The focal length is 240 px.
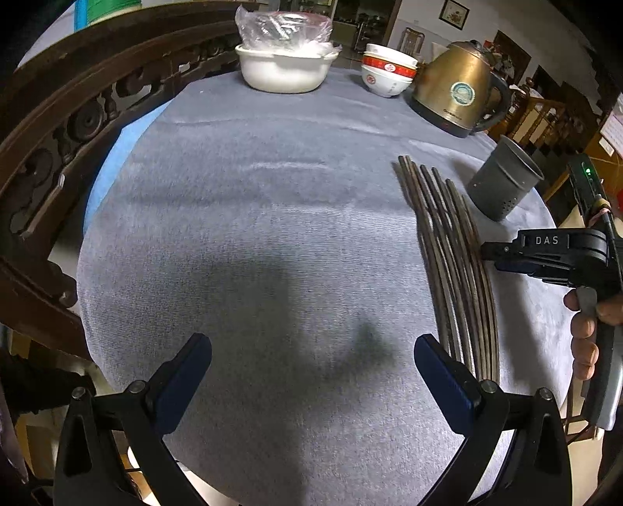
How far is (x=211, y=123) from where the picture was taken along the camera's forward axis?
234 millimetres

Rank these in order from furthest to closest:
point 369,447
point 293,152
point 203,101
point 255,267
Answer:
point 203,101 > point 293,152 > point 255,267 > point 369,447

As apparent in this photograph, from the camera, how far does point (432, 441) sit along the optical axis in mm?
114

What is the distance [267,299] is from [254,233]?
51 millimetres

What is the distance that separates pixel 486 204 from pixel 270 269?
0.877ft

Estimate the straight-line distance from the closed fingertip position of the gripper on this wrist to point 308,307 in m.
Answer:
0.021

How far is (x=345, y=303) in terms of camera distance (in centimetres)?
15.6

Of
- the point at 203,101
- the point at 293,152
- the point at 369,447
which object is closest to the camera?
the point at 369,447

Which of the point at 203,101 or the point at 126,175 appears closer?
the point at 126,175

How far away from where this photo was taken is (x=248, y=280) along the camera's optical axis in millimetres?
151

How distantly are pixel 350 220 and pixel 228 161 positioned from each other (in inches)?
4.98

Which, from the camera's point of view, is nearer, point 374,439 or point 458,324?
point 374,439

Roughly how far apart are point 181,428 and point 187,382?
62 mm

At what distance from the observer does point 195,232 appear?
0.524 feet

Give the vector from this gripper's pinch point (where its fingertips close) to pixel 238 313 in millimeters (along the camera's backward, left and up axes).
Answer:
(-8, 44, 6)

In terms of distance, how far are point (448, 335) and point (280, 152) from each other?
226 mm

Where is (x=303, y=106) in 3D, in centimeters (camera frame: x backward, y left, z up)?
(-28.1, 1.1, 22.5)

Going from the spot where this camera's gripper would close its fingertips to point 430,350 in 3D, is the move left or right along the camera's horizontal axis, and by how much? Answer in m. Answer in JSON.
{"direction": "right", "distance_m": 0.051}

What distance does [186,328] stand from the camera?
129 mm

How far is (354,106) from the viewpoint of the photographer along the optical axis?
312mm

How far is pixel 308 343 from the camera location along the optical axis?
0.139 metres

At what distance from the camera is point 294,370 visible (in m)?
0.129

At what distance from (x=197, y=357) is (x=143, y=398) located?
33 mm

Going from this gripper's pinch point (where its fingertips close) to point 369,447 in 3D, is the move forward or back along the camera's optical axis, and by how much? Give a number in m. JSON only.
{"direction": "back", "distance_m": 0.020}

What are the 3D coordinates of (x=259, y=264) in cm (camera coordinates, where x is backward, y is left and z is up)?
(-15.8, 3.4, 0.2)

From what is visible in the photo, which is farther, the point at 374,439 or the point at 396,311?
the point at 396,311

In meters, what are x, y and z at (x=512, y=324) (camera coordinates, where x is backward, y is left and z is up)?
(-0.167, -0.197, -0.056)
